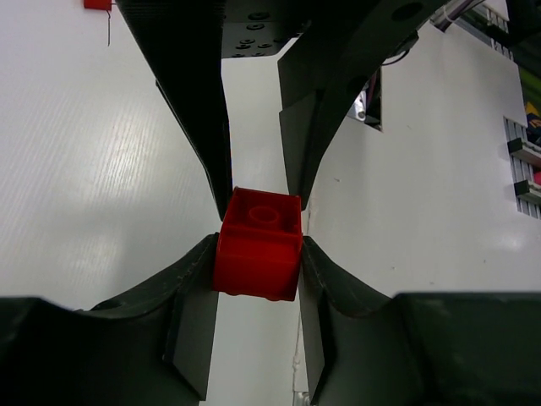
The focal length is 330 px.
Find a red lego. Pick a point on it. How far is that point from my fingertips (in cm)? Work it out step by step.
Where the fingertips would meet: pixel (258, 244), depth ≈ 14.9 cm
Red lego: pixel (259, 243), depth ≈ 12.8 cm
Ahead = object depth − fingertip depth = 12.8 − 14.9 = -2.1 cm
Right of the fingertips ≈ 0.1 cm
Down from the fingertips ≈ -0.3 cm
Distance = √(ahead² + right² + down²) = √((-2.1)² + 0.1² + (-0.3)²) = 2.1 cm
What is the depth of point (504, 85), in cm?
83.4
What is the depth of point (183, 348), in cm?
8.4
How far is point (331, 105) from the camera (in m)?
0.125
